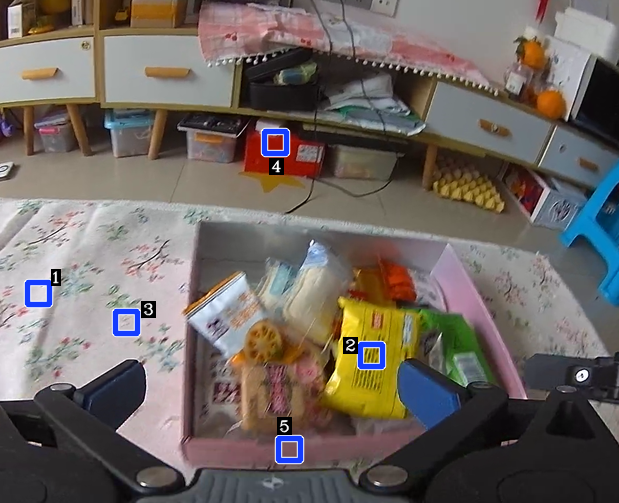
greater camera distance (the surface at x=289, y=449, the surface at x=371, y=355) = the surface at x=371, y=355
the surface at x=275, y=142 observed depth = 41.9in
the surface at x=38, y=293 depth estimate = 10.8in
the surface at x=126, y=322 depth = 10.9in
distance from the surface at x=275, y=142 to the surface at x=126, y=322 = 34.1in
